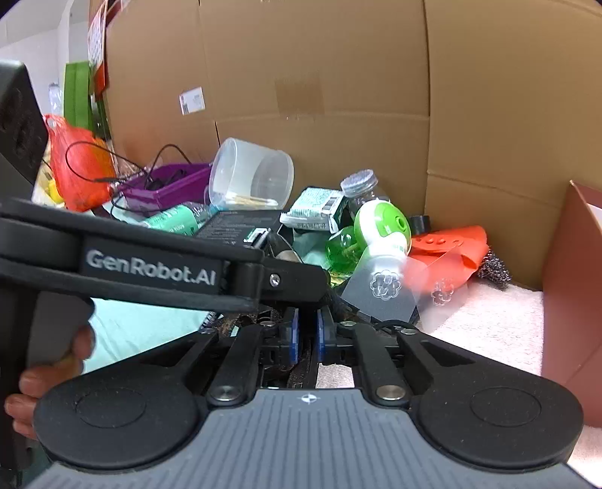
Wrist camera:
For this image, determine the depth of the spot at pixel (82, 175). 52.7 centimetres
Tell me the distance from the camera to the spot at pixel (499, 107). 19.9 centimetres
What's the 3D distance the spot at pixel (272, 136) to the spot at pixel (385, 129)? 16.6 centimetres
How much distance separates the camera from the spot at pixel (385, 129)? 28.8 centimetres
Is it the spot at pixel (206, 118) or the spot at pixel (272, 136) that's farther from the camera? the spot at pixel (206, 118)
What's the depth of the spot at pixel (374, 155) in this frame? 31.0 centimetres
Distance of the spot at pixel (82, 175) relative to the spot at pixel (374, 155)? 69.0 centimetres
Along the viewing direction, how far away is the spot at pixel (174, 70)? 42.2 centimetres
